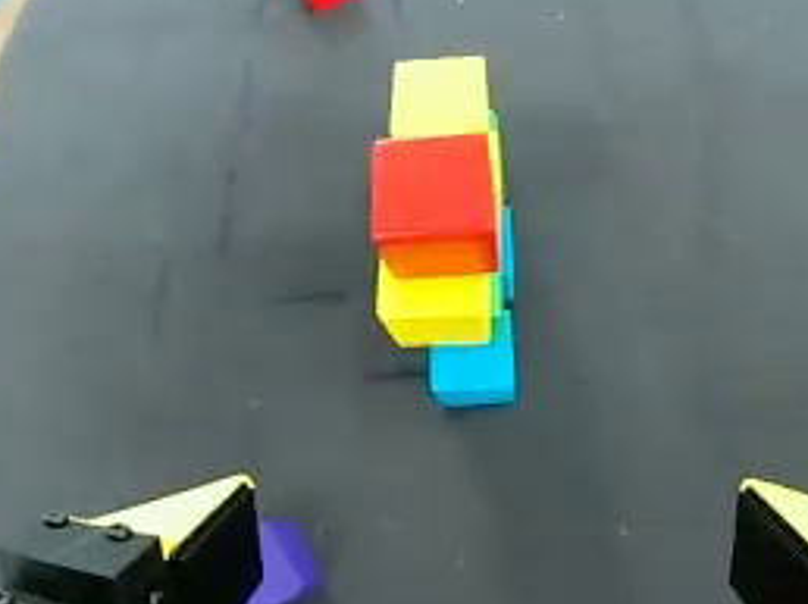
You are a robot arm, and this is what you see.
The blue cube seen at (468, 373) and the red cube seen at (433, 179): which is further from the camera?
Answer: the blue cube
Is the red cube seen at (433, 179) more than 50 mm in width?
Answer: no
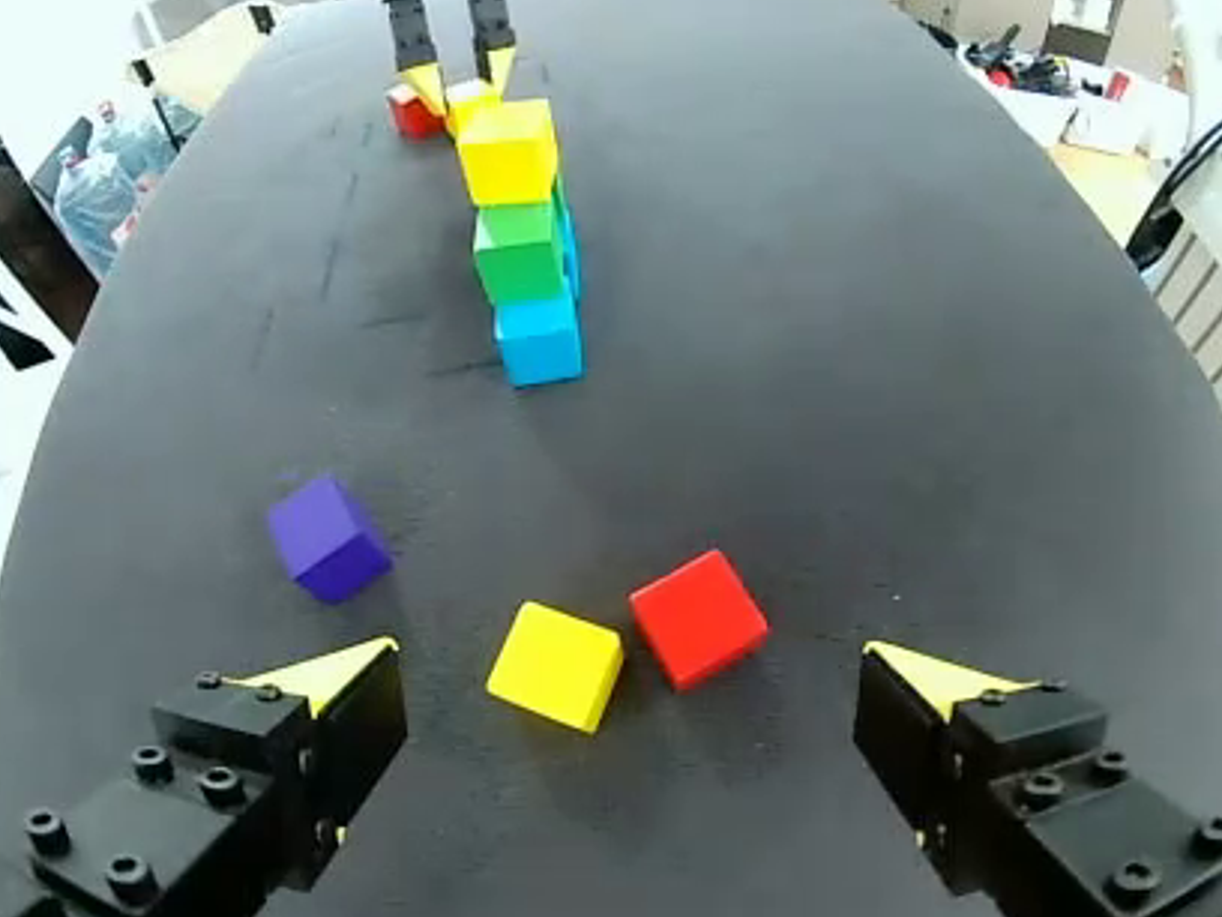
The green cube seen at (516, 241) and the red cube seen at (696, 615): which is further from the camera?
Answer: the green cube
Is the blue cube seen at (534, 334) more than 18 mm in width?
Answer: yes
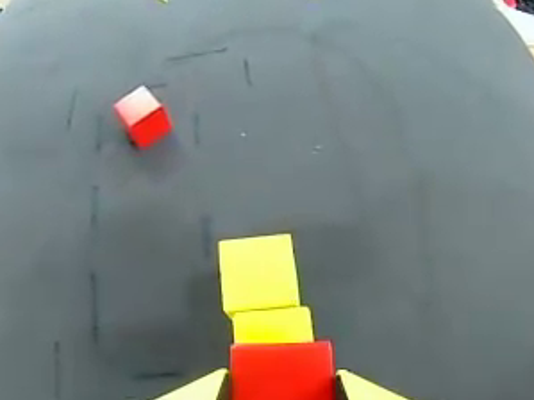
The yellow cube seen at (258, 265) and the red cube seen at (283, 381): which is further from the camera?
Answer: the yellow cube
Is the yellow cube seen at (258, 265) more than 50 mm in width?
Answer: no
